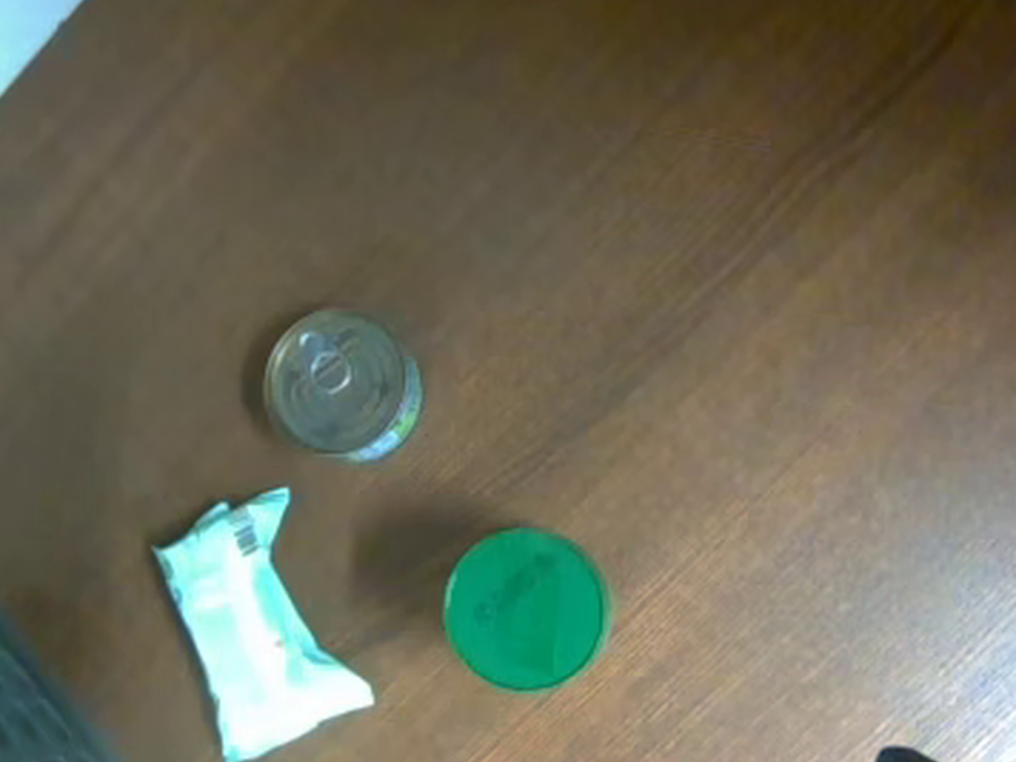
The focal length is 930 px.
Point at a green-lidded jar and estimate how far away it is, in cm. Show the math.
Position in the image: (529, 603)
Opposite edges: (446, 609), (609, 609)
Apparent span = 609 - 446 = 163 px
Real span ≈ 6.5 cm
Depth = focal length * real span / apparent span = 930 * 6.5 / 163 = 37.1 cm
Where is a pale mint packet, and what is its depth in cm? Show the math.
Position in the image: (281, 686)
Opposite edges: (208, 511), (302, 734)
Apparent span = sqrt((302 - 208)^2 + (734 - 511)^2) = 242 px
Real span ≈ 12.2 cm
Depth = focal length * real span / apparent span = 930 * 12.2 / 242 = 46.9 cm
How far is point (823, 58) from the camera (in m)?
0.456
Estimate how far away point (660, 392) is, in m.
0.454
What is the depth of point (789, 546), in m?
0.429
